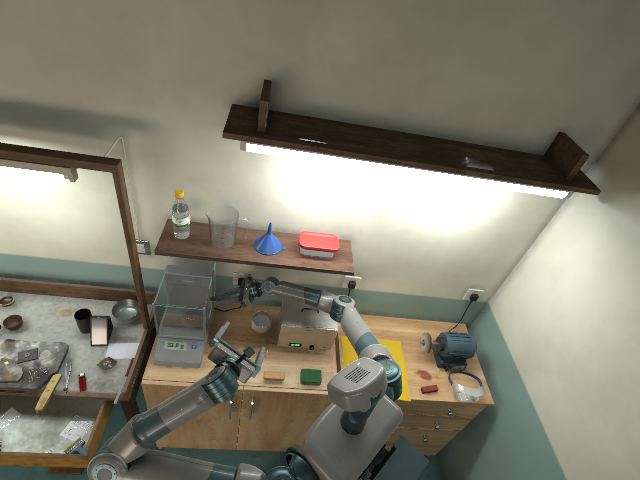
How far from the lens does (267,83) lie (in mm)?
1238

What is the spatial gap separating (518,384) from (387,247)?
0.878 m

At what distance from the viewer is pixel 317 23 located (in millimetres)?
1155

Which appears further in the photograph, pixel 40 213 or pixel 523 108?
pixel 40 213

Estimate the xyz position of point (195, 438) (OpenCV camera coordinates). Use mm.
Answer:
(-659, 1051, 2044)

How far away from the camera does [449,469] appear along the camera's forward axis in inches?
89.76

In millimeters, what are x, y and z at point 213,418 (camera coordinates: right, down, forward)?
(-521, 873, 1887)

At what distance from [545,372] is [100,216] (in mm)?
1990

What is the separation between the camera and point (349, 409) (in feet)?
3.034

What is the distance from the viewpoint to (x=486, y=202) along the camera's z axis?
5.355 feet

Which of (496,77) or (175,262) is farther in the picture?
(175,262)

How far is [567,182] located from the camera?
134.7 centimetres

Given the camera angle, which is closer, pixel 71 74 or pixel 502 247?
pixel 71 74

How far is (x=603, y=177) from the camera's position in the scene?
57.70 inches

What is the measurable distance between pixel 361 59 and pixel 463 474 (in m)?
2.182

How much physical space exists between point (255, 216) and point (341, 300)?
511 mm

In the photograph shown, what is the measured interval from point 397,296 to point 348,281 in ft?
0.999

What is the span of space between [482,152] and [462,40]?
1.282 feet

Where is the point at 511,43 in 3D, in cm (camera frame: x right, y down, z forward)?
(60.0, -61.6, 121.0)

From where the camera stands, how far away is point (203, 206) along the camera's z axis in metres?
1.601

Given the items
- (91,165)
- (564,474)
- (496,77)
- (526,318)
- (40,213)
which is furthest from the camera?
(526,318)

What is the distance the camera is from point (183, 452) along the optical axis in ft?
7.172

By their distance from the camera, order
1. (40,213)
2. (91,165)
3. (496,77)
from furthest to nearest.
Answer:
(40,213) → (496,77) → (91,165)
